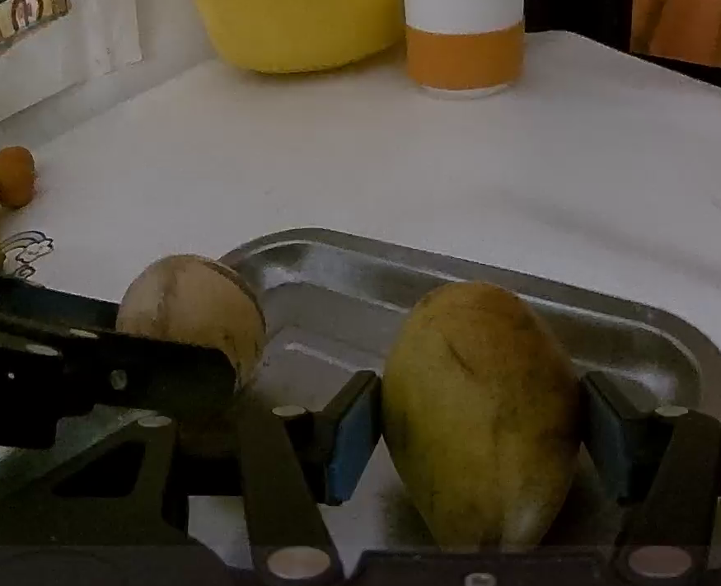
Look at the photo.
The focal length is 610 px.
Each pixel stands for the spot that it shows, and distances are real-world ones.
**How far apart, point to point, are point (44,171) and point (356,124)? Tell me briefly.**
Estimated: 22.8 cm.

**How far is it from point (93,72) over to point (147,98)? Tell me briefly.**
~5.3 cm

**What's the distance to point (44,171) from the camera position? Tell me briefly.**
Approximately 39.4 cm.

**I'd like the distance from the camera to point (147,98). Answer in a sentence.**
Point (147,98) sits about 47.0 cm away.

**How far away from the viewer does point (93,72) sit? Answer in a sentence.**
I'd say 44.4 cm.

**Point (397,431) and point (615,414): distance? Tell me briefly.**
5.2 cm or so.

